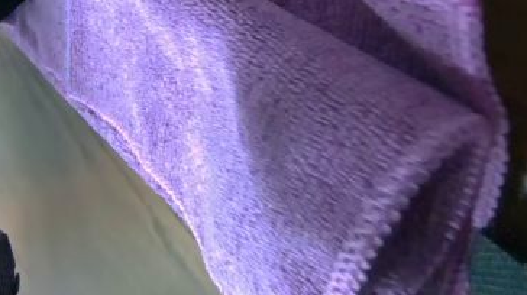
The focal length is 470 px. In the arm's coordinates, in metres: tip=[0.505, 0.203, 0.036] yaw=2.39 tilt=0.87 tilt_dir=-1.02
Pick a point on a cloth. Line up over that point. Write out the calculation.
Cloth: pixel (262, 58)
Going straight down, the gripper lands at: (265, 249)
Offset right in the picture: about -0.011 m
Offset up in the picture: about 0.039 m
Picture right, in the arm's axes = (cos(yaw), sin(yaw)) = (cos(2.39), sin(2.39)) = (-0.731, 0.683)
Picture up, in the arm's axes = (-sin(yaw), cos(yaw)) = (-0.683, -0.731)
Move = offset right * picture right + offset up * picture up = -0.011 * (-0.731, 0.683) + 0.039 * (-0.683, -0.731) = (-0.019, -0.036) m
Goal = tip + move = (0.505, 0.203) + (-0.019, -0.036) = (0.486, 0.167) m
Distance to move = sqrt((-0.019)^2 + (-0.036)^2) = 0.041 m
Already lined up (within 0.02 m)? 0.041 >= 0.02, so no
